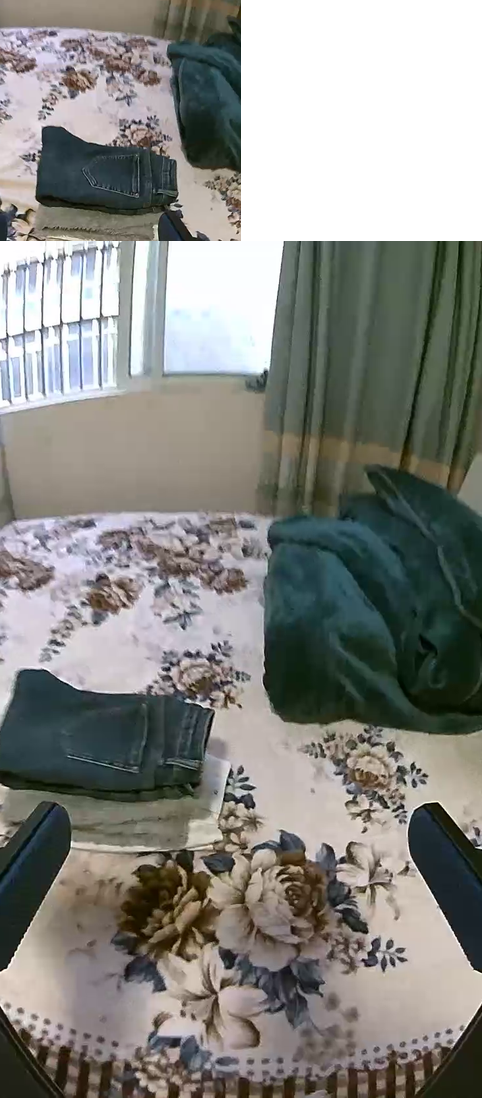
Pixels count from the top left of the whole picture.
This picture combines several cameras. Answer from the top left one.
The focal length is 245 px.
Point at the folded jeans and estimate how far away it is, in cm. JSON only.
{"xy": [106, 176], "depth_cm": 53.9}
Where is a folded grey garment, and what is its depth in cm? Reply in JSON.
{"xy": [96, 224], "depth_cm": 50.9}
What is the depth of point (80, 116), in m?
0.869
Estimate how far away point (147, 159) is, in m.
0.563
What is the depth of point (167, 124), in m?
0.867
